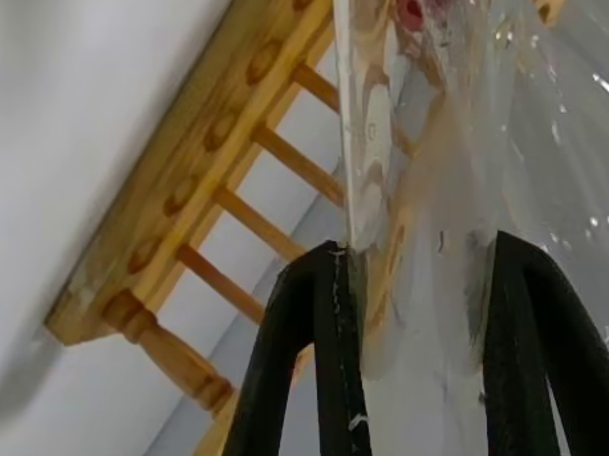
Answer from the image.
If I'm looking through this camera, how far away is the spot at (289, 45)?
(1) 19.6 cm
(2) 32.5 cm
2
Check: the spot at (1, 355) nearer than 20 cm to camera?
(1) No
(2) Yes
1
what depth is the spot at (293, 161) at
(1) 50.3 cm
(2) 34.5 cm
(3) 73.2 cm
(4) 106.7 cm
2
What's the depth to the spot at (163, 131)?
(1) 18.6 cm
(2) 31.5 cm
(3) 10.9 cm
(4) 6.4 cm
2
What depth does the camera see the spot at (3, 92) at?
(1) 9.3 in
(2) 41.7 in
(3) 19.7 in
1
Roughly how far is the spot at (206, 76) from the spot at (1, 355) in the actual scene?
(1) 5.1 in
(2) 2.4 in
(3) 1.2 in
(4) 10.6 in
1
